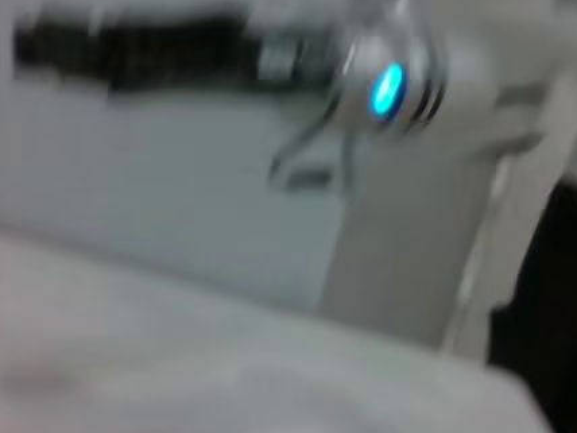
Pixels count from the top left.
camera to the spot at pixel 12,225 distance pls
Tell me briefly. -> 29.3 inches, roughly.
What's the distance from my viewpoint to the spot at pixel 144,285? Answer in a sentence. -> The spot at pixel 144,285 sits about 28.6 inches away.
Camera-wise, the spot at pixel 115,224 or the spot at pixel 483,425, which is closer? Answer in a sentence. -> The closer one is the spot at pixel 483,425.
So is the spot at pixel 100,254 further from the camera than 10 inches, would you say? -> Yes
So how far away from us is the spot at pixel 146,424 in this picture? Answer in a sentence. -> Its depth is about 18.8 inches.
Give me the depth of the spot at pixel 232,426. Answer in a sentence. -> It's roughly 19.8 inches from the lens.
